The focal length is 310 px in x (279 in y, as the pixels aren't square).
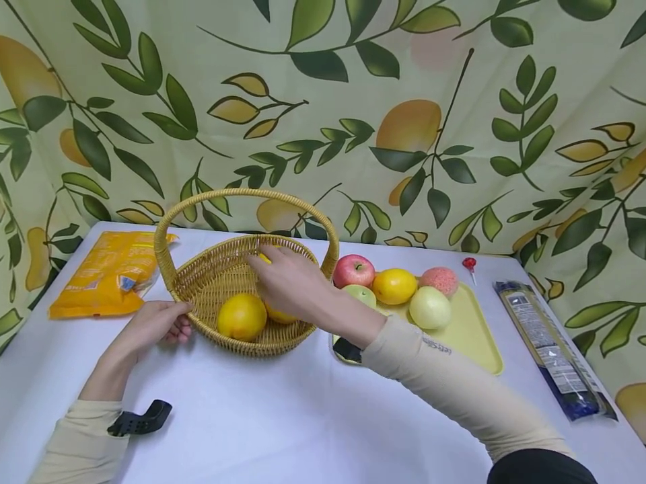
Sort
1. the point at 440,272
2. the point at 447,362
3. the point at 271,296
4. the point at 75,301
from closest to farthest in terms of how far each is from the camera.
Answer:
the point at 447,362, the point at 271,296, the point at 75,301, the point at 440,272

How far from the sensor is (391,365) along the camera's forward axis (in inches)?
13.06

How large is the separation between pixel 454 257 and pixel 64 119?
84.3 centimetres

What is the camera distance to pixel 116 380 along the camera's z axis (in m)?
0.358

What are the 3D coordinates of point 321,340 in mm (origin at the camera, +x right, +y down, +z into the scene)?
(-3, 190, 543)

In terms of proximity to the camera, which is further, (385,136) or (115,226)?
(115,226)

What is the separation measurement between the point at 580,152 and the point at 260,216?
610 millimetres

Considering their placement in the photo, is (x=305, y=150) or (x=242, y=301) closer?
(x=242, y=301)

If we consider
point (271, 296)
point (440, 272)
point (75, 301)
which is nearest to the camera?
point (271, 296)

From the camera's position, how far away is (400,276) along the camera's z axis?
0.604m

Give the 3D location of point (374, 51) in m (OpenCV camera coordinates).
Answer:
(0.070, -0.289, 0.431)

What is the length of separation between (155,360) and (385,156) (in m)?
0.542

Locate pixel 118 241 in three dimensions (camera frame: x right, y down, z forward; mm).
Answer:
(-393, 0, 574)

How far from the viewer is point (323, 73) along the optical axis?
0.448 meters

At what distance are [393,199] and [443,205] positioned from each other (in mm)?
121

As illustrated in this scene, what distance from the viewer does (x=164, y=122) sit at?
499 millimetres

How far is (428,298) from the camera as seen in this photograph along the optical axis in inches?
22.84

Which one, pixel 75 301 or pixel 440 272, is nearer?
pixel 75 301

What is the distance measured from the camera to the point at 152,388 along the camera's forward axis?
0.444m

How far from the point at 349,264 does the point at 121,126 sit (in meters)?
0.491

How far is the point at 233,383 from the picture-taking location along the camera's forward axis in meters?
0.473

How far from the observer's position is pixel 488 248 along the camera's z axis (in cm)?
78.3

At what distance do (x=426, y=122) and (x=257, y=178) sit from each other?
0.310 metres
